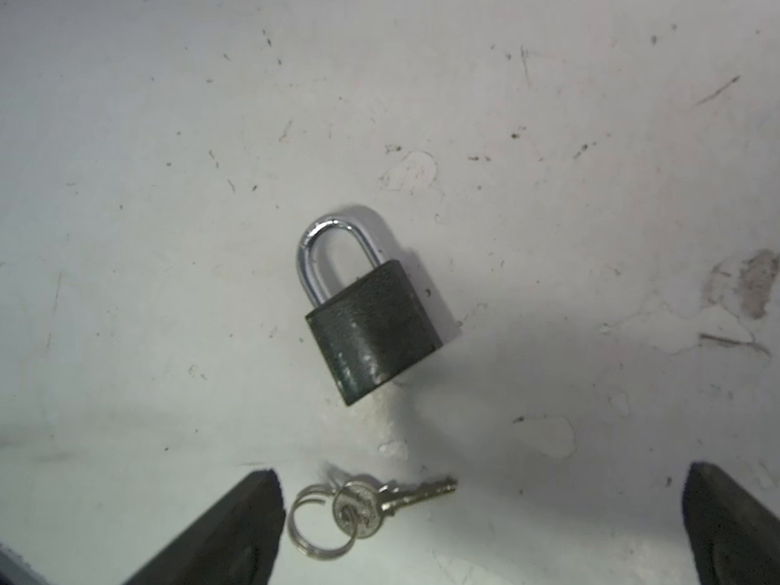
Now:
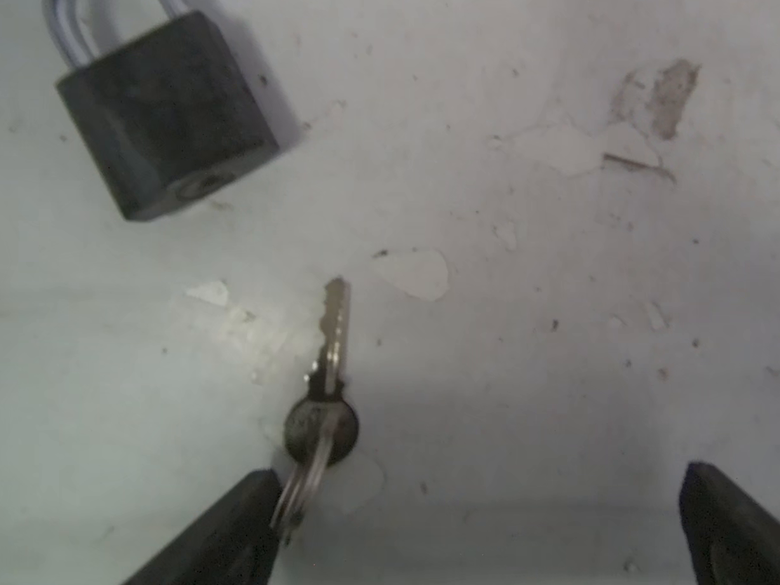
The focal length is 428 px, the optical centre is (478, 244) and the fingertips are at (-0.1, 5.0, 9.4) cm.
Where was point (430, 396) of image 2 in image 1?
[565, 539]
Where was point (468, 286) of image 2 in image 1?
[590, 446]
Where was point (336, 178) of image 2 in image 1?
[482, 361]
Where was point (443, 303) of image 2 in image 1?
[571, 461]
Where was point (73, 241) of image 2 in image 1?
[307, 412]
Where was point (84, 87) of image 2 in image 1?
[322, 319]
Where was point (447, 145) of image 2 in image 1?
[565, 332]
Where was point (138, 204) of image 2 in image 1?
[355, 396]
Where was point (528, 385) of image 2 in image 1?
[648, 534]
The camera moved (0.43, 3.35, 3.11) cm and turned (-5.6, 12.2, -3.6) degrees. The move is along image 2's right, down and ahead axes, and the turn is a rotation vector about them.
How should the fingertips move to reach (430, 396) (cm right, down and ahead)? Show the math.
In image 1: (565, 539)
Lens distortion: small, but non-square pixels can throw off triangulation
Estimated depth: about 10.0 cm
Right of the camera: about -1.1 cm
Down from the camera: about 3.3 cm
Offset = (right, down, depth) - fingertips = (-1.1, 3.3, 10.0) - (-0.1, 5.0, 9.4) = (-1.0, -1.7, 0.6) cm
Between the fingers? maybe
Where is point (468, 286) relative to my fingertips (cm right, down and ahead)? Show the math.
In image 1: (590, 446)
Lens distortion: small, but non-square pixels can throw off triangulation
Estimated depth: about 9.9 cm
Right of the camera = (x - centre x) * depth / focal length = (468 - 478) * 9.9 / 428 = -0.2 cm
Down from the camera = (y - centre y) * depth / focal length = (286 - 244) * 9.9 / 428 = 1.0 cm
Offset = (right, down, depth) - fingertips = (-0.2, 1.0, 9.9) - (-0.1, 5.0, 9.4) = (-0.1, -4.0, 0.5) cm
Between the fingers? no
